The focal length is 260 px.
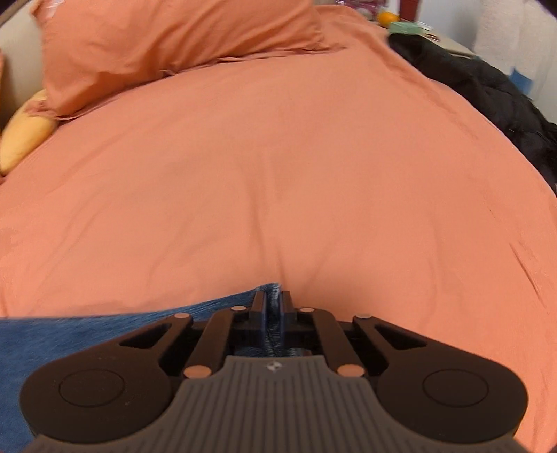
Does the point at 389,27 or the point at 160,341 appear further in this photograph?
the point at 389,27

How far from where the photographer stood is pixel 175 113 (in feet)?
1.005

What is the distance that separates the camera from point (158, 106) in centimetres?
32.2

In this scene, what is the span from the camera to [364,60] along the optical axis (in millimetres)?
366

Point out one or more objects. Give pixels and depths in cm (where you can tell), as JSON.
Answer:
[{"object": "orange bedspread", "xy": [278, 174], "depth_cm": 23.7}, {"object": "pants", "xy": [272, 292]}, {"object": "black garment", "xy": [487, 91]}, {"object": "leg", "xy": [87, 334], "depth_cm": 16.5}]

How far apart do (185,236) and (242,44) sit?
381 mm

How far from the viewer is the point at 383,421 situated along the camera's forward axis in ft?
0.126

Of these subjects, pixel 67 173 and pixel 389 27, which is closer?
pixel 67 173

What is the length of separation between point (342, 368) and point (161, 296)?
6.59 inches

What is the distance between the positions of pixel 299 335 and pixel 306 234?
0.119 metres

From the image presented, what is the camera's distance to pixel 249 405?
4.5 centimetres

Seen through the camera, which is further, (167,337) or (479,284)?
(479,284)

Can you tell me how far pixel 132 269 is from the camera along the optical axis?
19.7cm

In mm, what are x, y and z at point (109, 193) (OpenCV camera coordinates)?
(-189, -47, 243)

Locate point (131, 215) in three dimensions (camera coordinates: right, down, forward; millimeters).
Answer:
(-145, -19, 225)

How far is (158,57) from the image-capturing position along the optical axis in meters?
0.345

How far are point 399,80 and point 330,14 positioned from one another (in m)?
0.393

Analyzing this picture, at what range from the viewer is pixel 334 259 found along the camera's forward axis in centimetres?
19.1
